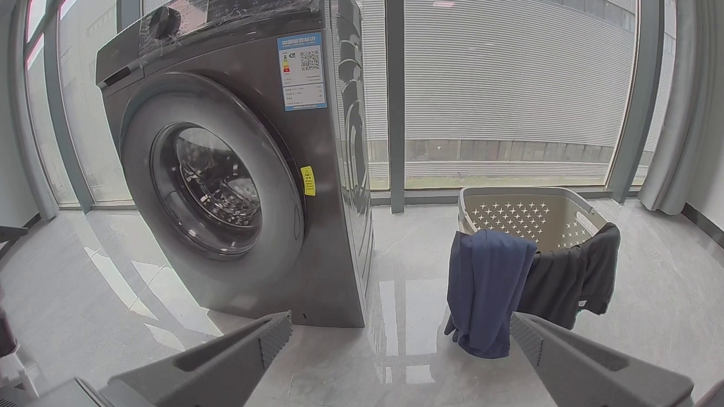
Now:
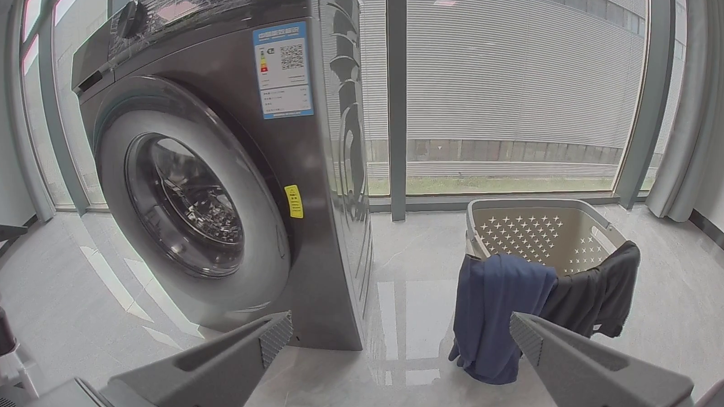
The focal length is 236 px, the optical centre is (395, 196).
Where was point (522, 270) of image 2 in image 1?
[505, 242]
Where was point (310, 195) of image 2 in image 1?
[320, 179]
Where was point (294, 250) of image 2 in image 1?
[306, 230]
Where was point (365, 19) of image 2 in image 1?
[365, 20]
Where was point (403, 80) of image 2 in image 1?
[401, 80]
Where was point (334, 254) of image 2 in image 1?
[341, 229]
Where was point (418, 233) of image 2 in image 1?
[416, 224]
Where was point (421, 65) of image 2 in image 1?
[420, 65]
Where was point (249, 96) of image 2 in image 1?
[273, 91]
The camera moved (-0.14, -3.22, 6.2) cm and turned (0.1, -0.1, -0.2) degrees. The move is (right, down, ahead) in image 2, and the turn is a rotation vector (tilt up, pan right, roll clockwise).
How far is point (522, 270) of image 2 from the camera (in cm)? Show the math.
Same point in image 1: (505, 242)
Lens distortion: too large to triangulate
Depth ≈ 34.5 cm
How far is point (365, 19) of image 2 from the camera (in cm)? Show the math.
Same point in image 1: (365, 20)
Lens distortion: too large to triangulate
Depth ≈ 79.9 cm
